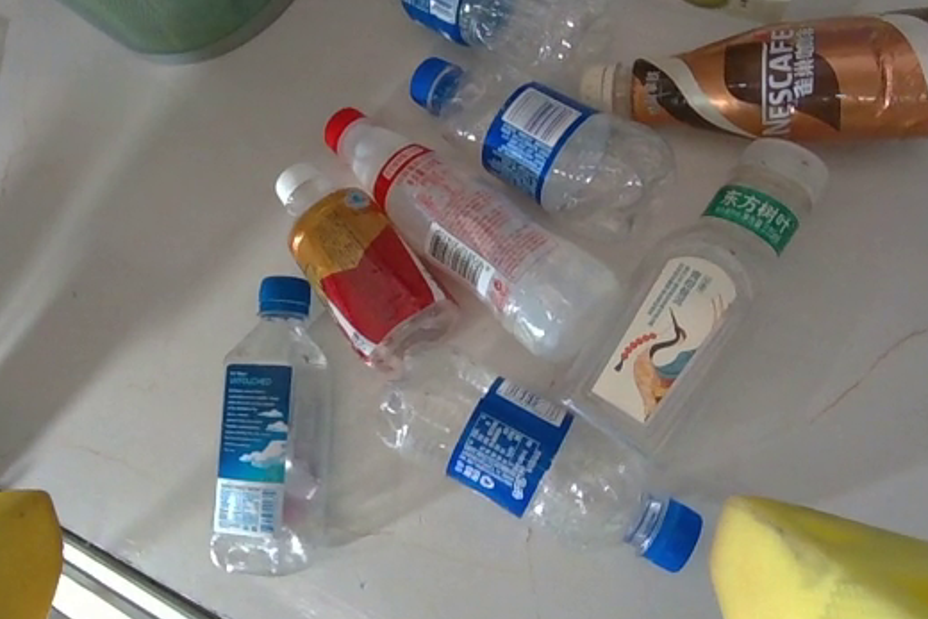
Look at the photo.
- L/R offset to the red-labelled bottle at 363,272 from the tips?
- From here, 1.1cm to the left.
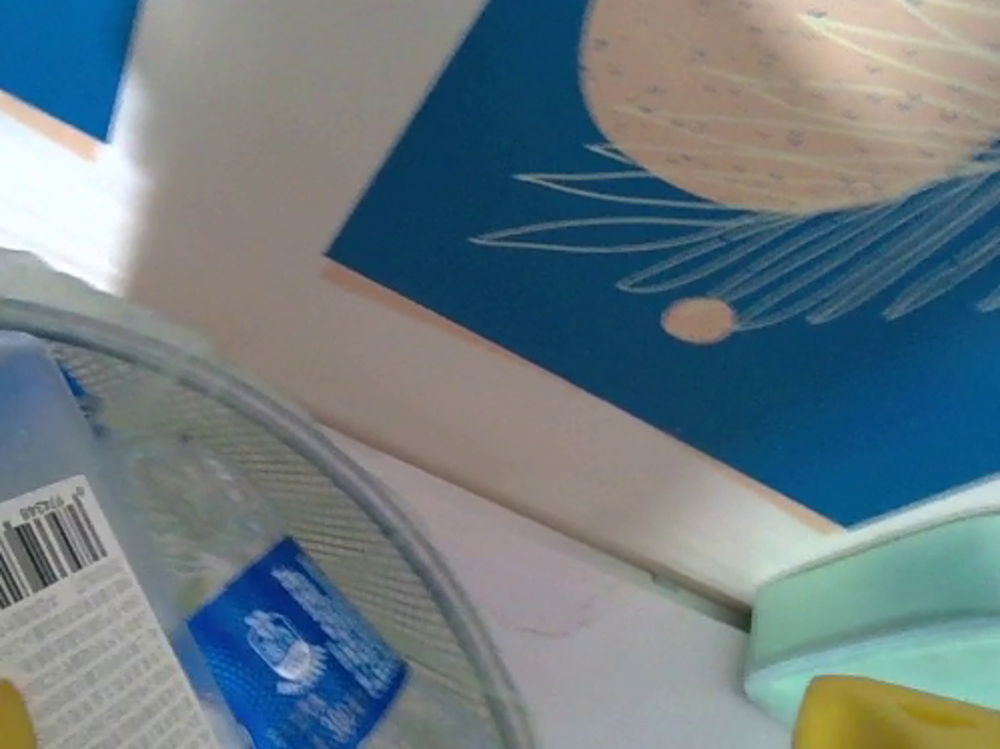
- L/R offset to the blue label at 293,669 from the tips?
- From here, 2.2cm to the left.
